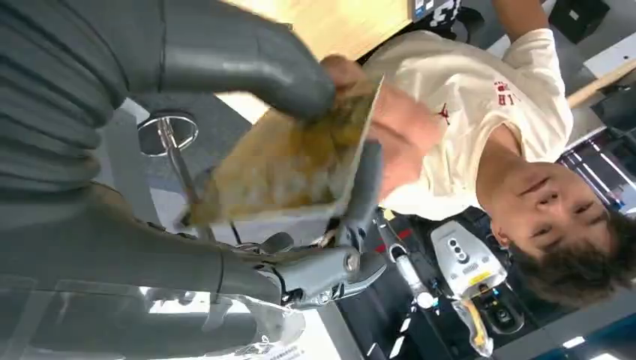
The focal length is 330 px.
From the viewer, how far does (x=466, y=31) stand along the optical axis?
1080 mm
